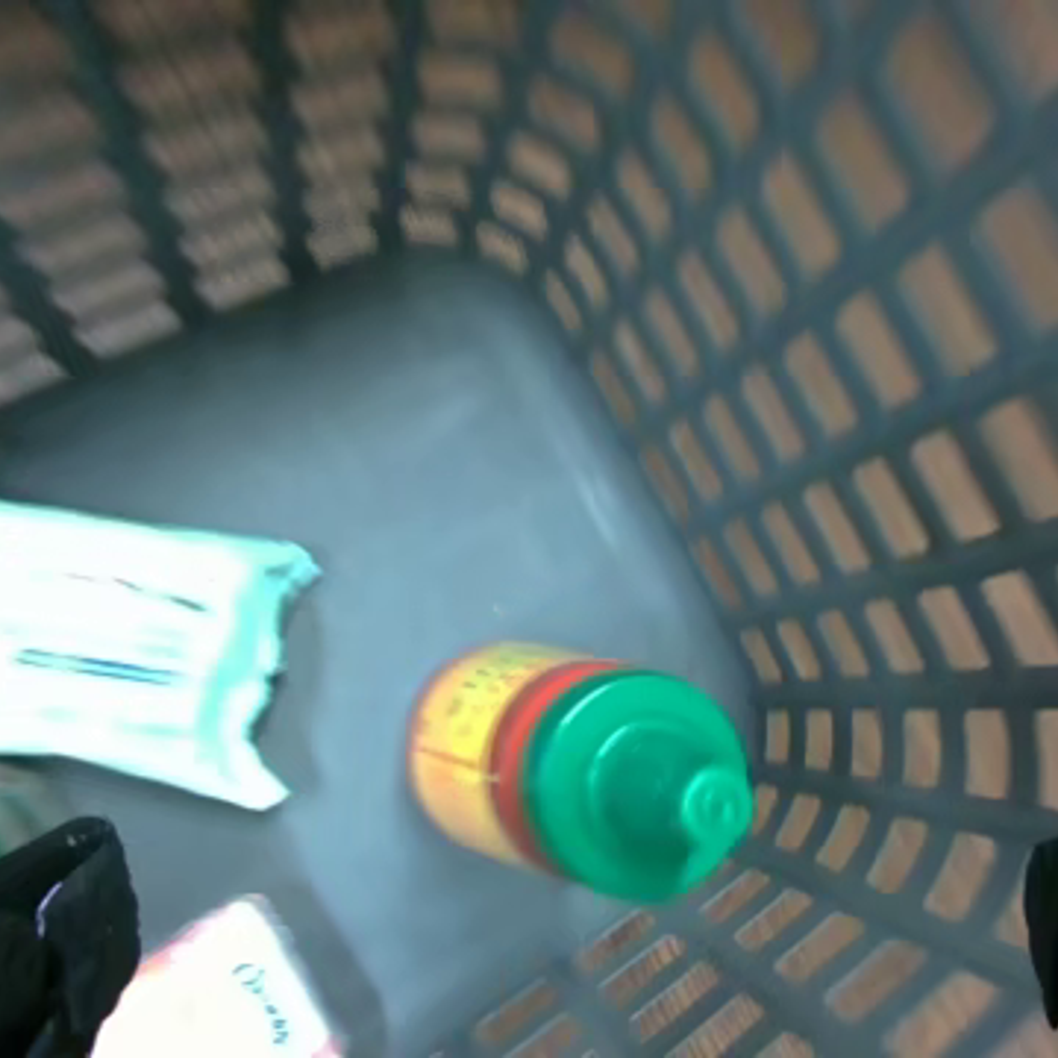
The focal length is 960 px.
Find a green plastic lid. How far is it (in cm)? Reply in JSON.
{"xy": [636, 777], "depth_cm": 15.9}
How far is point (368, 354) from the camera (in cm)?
32.1
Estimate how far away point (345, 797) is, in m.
0.299
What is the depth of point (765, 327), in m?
0.240
